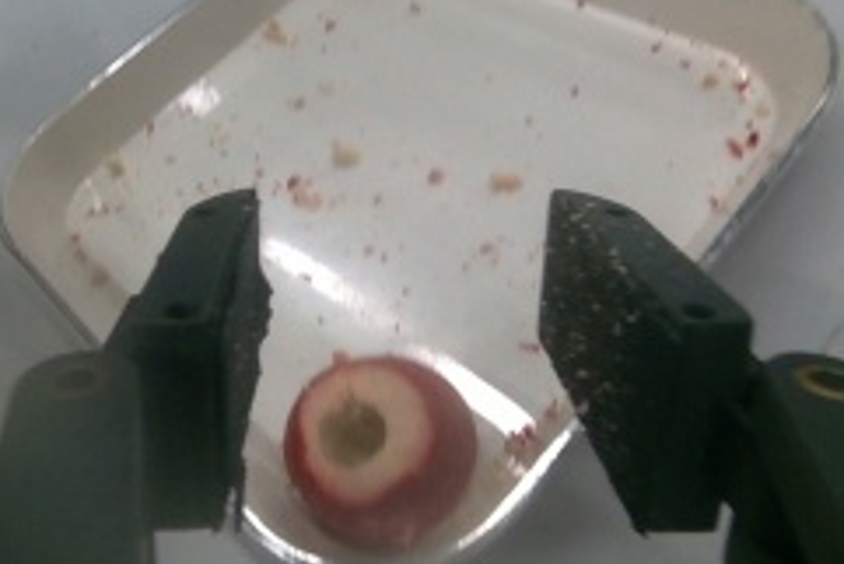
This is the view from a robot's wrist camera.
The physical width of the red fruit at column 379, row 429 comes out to 3.1 cm.
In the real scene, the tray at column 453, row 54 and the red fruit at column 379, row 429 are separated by 10.6 cm, point to point.
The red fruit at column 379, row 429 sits 12.1 cm from the camera.
